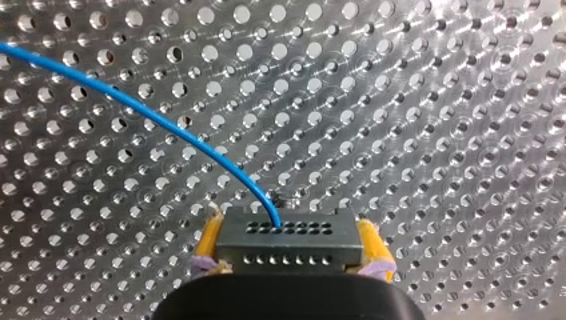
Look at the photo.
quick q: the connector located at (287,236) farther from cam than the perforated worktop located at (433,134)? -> No.
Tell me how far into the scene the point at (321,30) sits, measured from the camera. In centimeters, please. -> 22.8 centimetres.
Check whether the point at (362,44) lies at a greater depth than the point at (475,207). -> No.
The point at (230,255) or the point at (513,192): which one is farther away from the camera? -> The point at (513,192).
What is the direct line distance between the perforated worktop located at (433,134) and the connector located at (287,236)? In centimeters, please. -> 17.1 centimetres.
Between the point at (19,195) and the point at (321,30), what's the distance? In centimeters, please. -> 22.1 centimetres.
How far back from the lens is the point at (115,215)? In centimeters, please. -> 27.2 centimetres.
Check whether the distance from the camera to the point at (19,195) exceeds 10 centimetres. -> Yes.
